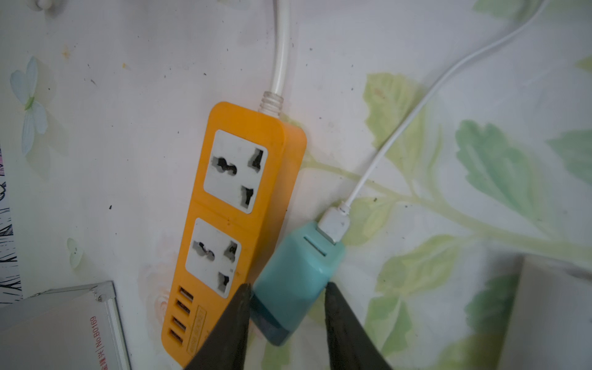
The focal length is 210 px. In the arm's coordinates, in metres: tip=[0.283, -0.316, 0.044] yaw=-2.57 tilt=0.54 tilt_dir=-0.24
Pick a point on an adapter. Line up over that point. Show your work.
Adapter: at (297, 275)
Going straight down, the gripper lands at: (290, 296)
Gap right in the picture ≈ 0.004 m
Gap up in the picture ≈ 0.010 m
Picture right, in the arm's axes = (cos(yaw), sin(yaw)) = (cos(-2.57), sin(-2.57)) = (-0.841, -0.541)
Picture up, in the arm's axes = (-sin(yaw), cos(yaw)) = (0.541, -0.841)
Move = gap right × picture right + gap up × picture up = 0.004 × (-0.841, -0.541) + 0.010 × (0.541, -0.841) = (0.002, -0.011) m
Target = tip + move = (0.283, -0.316) + (0.002, -0.011) = (0.285, -0.327) m
Distance to move = √(0.002² + (-0.011)²) = 0.011 m
Lined up already (within 0.02 m)? 0.011 < 0.02, so yes
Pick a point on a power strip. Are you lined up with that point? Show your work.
Power strip: at (243, 204)
Going straight down, the gripper lands at: (290, 296)
Gap right in the picture ≈ -0.030 m
Gap up in the picture ≈ 0.036 m
Picture right, in the arm's axes = (cos(yaw), sin(yaw)) = (cos(-2.57), sin(-2.57)) = (-0.841, -0.541)
Picture up, in the arm's axes = (-sin(yaw), cos(yaw)) = (0.541, -0.841)
Move = gap right × picture right + gap up × picture up = -0.030 × (-0.841, -0.541) + 0.036 × (0.541, -0.841) = (0.045, -0.014) m
Target = tip + move = (0.283, -0.316) + (0.045, -0.014) = (0.328, -0.330) m
Distance to move = √(0.045² + (-0.014)²) = 0.047 m
Lined up (within 0.02 m)? 0.047 ≥ 0.02, so no
